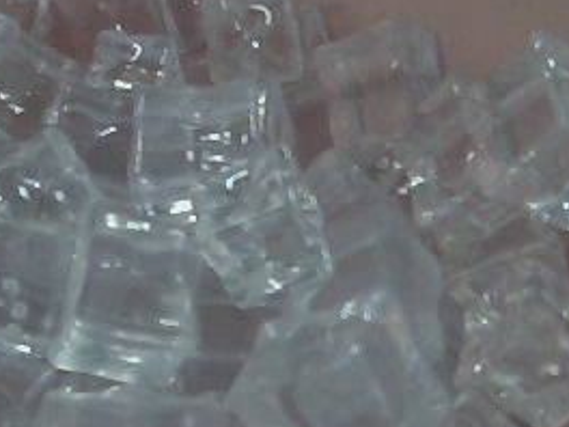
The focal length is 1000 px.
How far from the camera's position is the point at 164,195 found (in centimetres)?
18.5

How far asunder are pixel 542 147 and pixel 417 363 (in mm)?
44

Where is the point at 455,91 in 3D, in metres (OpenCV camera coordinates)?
(0.032, -0.023, 0.199)

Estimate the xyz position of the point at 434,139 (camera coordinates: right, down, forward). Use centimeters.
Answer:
(2.8, -1.4, 19.9)

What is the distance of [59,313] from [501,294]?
7.4cm

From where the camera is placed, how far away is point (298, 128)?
0.216 meters

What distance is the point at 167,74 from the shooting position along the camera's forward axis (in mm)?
216

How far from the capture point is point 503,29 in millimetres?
204

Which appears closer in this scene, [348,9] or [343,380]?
[343,380]

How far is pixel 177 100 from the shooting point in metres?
0.196

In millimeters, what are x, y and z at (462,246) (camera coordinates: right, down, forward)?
(31, 6, 185)

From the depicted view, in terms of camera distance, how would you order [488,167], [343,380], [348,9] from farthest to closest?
[348,9] → [488,167] → [343,380]

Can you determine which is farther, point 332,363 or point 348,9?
point 348,9

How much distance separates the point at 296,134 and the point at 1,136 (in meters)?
0.062

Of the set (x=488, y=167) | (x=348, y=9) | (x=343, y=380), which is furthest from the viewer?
(x=348, y=9)

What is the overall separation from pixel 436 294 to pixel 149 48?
8.5cm

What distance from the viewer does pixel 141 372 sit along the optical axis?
166 mm

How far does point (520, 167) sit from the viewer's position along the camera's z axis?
18.0cm

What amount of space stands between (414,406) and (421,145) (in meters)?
0.062

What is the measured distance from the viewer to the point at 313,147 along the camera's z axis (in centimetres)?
21.7

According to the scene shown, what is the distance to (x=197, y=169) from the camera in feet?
0.618

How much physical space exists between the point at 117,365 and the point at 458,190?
0.070m
